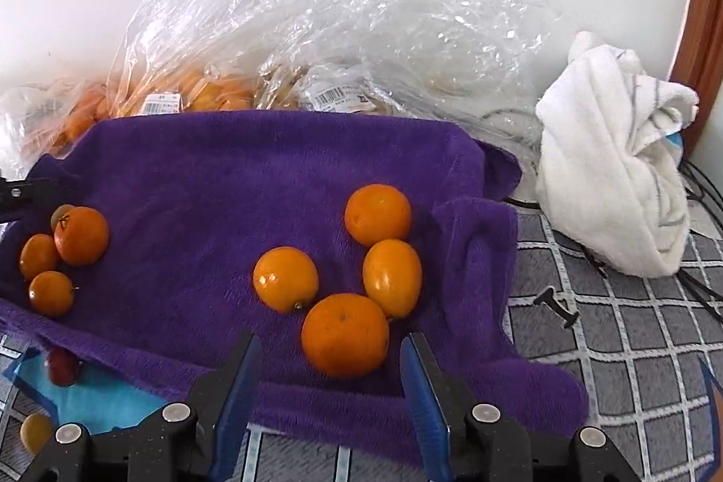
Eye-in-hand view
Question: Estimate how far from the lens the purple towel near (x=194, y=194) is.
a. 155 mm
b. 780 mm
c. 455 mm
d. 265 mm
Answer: d

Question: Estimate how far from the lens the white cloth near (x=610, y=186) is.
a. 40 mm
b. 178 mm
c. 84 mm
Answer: b

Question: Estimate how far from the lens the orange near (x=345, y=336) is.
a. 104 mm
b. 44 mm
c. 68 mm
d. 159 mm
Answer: d

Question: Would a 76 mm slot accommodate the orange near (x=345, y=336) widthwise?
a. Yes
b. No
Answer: a

